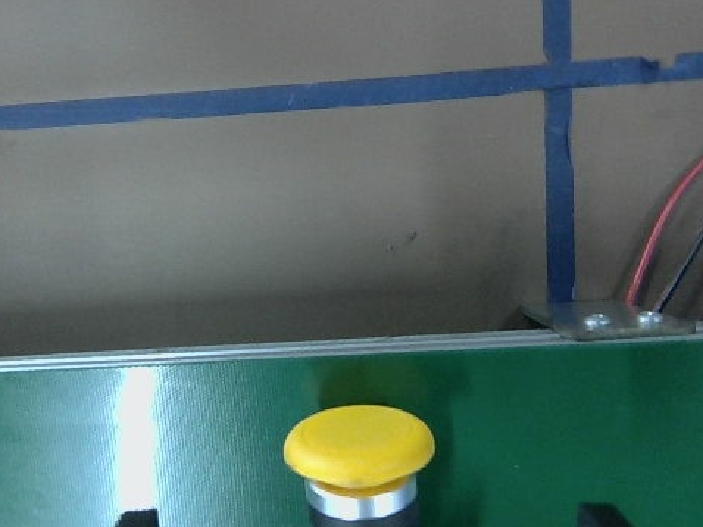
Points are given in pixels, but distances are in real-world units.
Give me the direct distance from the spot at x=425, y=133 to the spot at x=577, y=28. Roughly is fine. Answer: 7 centimeters
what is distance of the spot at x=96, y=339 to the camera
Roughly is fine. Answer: 28 centimeters
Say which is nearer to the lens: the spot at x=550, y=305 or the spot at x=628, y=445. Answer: the spot at x=628, y=445
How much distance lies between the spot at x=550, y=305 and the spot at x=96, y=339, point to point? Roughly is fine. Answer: 18 centimeters
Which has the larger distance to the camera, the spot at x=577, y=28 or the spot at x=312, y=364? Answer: the spot at x=577, y=28
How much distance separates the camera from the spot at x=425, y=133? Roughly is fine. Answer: 26 centimeters
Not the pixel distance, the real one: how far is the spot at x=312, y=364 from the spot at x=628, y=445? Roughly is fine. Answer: 9 centimeters
